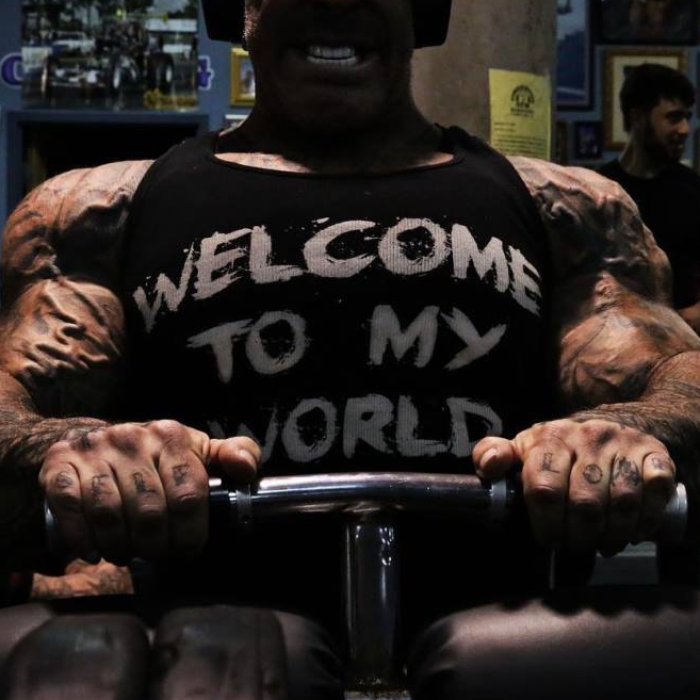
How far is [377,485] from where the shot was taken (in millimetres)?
958

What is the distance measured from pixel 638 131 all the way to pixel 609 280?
6.95 feet

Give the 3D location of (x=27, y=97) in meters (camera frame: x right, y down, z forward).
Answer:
(-1.09, -0.86, 4.56)

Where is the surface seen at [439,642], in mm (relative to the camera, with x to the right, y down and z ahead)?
(64, 208, 966)

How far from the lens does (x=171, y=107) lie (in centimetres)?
460

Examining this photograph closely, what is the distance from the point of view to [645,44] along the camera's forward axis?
5150 millimetres

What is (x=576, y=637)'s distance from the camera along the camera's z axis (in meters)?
0.94

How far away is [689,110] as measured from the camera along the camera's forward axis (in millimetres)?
3708

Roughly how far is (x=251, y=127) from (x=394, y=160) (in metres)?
0.19

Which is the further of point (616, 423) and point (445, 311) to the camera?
point (445, 311)

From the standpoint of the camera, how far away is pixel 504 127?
2.39m

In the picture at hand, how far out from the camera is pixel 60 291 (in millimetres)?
1543

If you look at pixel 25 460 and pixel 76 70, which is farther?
pixel 76 70

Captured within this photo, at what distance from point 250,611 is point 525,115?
1.62m

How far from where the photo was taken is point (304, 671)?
92 cm

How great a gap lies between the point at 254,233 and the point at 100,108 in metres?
3.26

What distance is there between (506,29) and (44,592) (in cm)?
125

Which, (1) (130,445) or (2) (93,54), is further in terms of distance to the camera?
(2) (93,54)

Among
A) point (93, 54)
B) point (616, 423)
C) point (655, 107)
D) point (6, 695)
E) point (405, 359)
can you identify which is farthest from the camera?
point (93, 54)

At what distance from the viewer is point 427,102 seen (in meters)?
2.40

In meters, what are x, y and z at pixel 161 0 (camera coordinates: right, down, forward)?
(-0.64, -1.19, 4.59)

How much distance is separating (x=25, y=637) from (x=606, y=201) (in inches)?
36.9

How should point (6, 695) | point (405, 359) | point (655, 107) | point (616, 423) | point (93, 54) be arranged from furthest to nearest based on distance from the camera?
point (93, 54) > point (655, 107) > point (405, 359) > point (616, 423) > point (6, 695)
